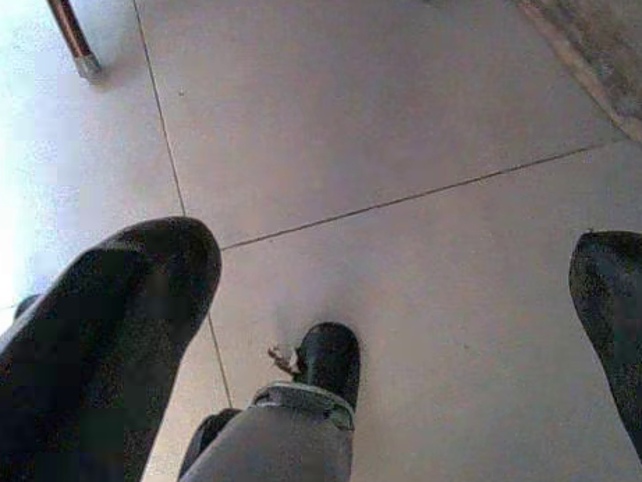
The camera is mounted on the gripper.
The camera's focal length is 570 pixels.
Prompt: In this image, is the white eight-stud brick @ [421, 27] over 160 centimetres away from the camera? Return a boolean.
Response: not found

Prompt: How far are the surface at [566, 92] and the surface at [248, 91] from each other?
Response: 37.3 centimetres

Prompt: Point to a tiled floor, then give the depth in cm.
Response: [361, 82], 64.3 centimetres

